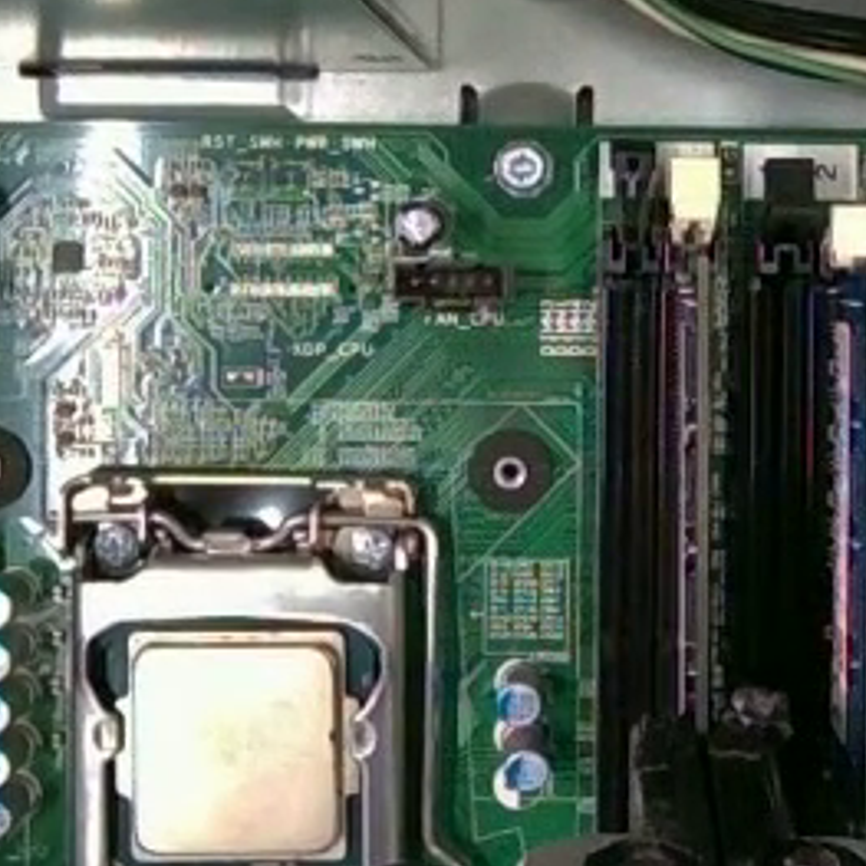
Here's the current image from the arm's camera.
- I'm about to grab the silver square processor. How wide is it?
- ~3.0 centimeters
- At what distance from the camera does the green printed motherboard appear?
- ~18.4 centimeters
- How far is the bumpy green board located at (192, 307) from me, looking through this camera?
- ~18.7 centimeters
